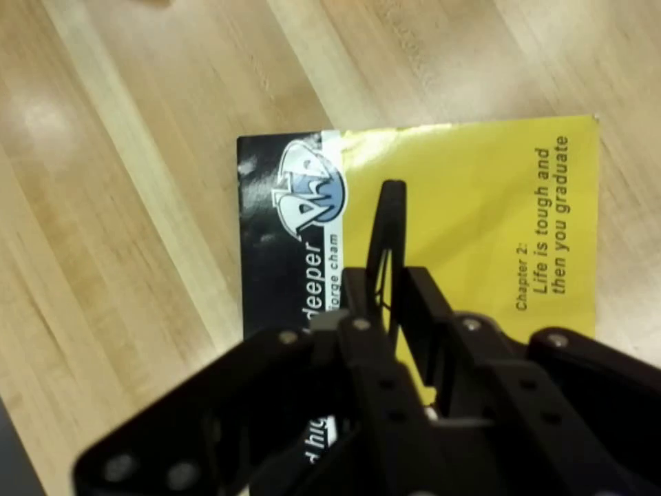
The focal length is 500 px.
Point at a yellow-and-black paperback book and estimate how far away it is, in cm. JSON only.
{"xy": [500, 176], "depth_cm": 26.5}
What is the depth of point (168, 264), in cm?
33.3
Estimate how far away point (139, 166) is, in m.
0.331
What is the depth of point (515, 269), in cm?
26.7
